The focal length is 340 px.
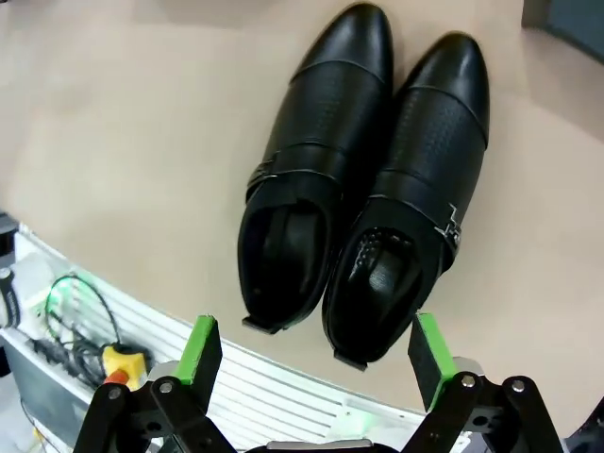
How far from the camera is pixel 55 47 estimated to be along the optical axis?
348 millimetres

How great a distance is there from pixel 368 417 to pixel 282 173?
1.414 ft

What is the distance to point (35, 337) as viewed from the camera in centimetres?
58.6

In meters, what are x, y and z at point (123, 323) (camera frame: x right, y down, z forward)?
(-0.351, 0.175, 0.588)

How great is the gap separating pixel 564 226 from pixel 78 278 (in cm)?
78.8

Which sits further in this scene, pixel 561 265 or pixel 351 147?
pixel 561 265

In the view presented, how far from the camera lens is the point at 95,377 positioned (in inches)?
24.61

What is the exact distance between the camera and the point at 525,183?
25.3cm

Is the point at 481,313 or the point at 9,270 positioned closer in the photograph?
the point at 481,313

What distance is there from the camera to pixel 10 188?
42.2 cm

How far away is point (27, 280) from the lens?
0.550m

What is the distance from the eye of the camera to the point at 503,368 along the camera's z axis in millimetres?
290

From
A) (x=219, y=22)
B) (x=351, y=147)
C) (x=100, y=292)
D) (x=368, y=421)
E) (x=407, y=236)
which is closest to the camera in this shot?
(x=407, y=236)

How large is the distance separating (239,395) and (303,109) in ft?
1.624

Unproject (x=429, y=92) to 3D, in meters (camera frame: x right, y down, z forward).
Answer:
(0.090, -0.101, 0.218)

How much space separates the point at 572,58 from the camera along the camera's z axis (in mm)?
213

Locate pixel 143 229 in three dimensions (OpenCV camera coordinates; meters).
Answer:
(-0.180, -0.004, 0.359)

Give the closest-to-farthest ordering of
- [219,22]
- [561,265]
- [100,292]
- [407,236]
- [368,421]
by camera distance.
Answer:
[407,236] → [561,265] → [219,22] → [368,421] → [100,292]

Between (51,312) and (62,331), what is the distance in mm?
51

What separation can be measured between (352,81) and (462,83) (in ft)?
0.271

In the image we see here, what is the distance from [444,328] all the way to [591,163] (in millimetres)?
215

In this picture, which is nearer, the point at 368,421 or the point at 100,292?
the point at 368,421

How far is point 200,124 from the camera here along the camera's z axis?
12.49 inches
